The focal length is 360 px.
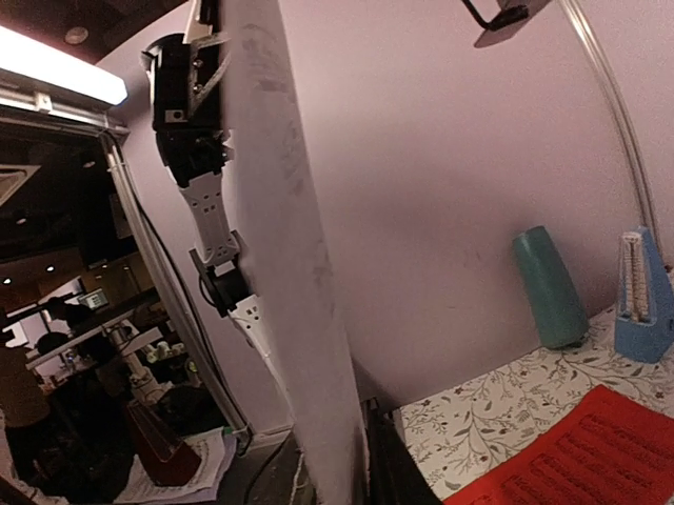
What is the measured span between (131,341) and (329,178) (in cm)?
56.3

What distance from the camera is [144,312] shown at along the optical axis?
2.360ft

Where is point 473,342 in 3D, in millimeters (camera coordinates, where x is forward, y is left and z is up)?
(667, -269, -183)

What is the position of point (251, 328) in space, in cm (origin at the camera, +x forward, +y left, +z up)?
(50.7, 12.8, -11.4)

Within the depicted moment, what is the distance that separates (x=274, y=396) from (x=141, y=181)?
52.2cm

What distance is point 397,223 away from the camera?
0.644 meters

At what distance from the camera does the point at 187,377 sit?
3.644 feet

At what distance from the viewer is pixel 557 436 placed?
1.232ft

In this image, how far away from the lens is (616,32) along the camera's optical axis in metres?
0.481

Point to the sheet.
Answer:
(284, 263)

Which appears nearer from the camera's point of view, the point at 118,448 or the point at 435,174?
the point at 435,174

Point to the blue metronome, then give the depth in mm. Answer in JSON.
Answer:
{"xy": [643, 301], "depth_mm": 400}

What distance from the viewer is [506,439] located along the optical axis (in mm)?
428

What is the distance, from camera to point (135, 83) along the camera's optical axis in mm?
617

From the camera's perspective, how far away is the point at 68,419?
8.031 feet

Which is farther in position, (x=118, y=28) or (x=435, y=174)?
(x=118, y=28)

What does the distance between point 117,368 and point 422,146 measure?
375.0 centimetres

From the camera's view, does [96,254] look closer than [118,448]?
Yes

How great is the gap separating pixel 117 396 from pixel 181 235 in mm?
3495
